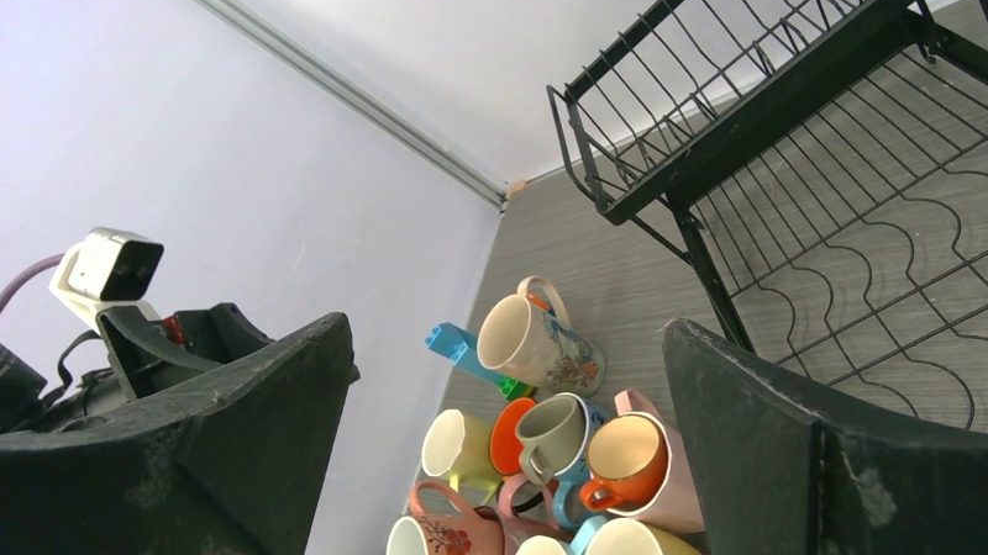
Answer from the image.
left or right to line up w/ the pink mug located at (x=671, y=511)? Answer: Right
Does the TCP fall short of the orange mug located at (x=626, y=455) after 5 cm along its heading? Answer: Yes
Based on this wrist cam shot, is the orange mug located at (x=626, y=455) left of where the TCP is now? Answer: No
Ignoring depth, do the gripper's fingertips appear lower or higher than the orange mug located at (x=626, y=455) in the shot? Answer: Higher
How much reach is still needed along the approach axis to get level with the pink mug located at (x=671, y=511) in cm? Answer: 3.5 cm
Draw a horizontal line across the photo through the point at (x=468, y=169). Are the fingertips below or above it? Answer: Below
